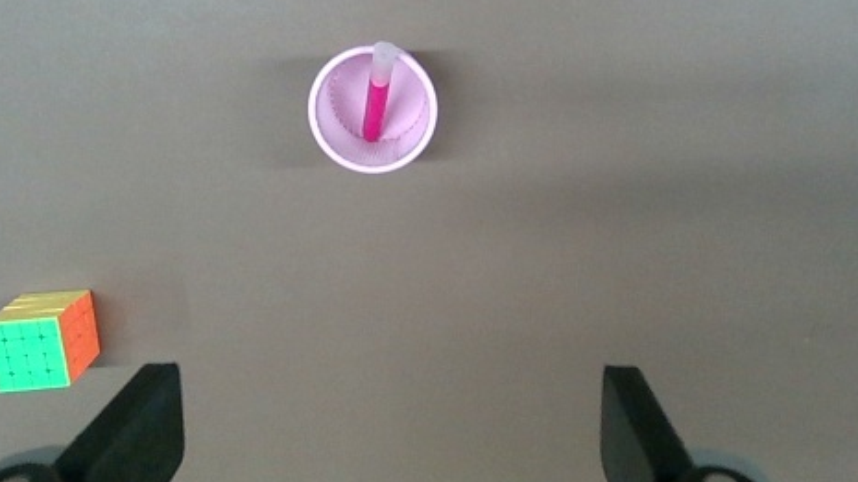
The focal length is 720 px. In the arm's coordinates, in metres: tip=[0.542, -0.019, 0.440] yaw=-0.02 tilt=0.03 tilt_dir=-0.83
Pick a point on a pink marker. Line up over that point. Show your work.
Pink marker: at (382, 52)
Where the gripper would land: (418, 156)
Offset right in the image ~ -0.020 m
Offset up in the image ~ 0.086 m
Image right, in the arm's axes = (cos(yaw), sin(yaw)) = (cos(-0.02), sin(-0.02)) = (1.000, -0.020)
Image up, in the arm's axes = (-sin(yaw), cos(yaw)) = (0.020, 1.000)
Move = offset right * image right + offset up * image up = -0.020 * (1.000, -0.020) + 0.086 * (0.020, 1.000) = (-0.018, 0.086) m
Goal = tip + move = (0.542, -0.019) + (-0.018, 0.086) = (0.524, 0.067) m
Distance to move = sqrt((-0.018)**2 + 0.086**2) = 0.088 m
Lined up already (within 0.02 m)? 0.088 >= 0.02, so no
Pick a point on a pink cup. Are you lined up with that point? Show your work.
Pink cup: at (336, 102)
Where the gripper would land: (418, 156)
Offset right in the image ~ -0.066 m
Offset up in the image ~ 0.048 m
Image right, in the arm's axes = (cos(yaw), sin(yaw)) = (cos(-0.02), sin(-0.02)) = (1.000, -0.020)
Image up, in the arm's axes = (-sin(yaw), cos(yaw)) = (0.020, 1.000)
Move = offset right * image right + offset up * image up = -0.066 * (1.000, -0.020) + 0.048 * (0.020, 1.000) = (-0.065, 0.049) m
Goal = tip + move = (0.542, -0.019) + (-0.065, 0.049) = (0.477, 0.030) m
Distance to move = sqrt((-0.065)**2 + 0.049**2) = 0.081 m
Lined up (within 0.02 m)? 0.081 >= 0.02, so no
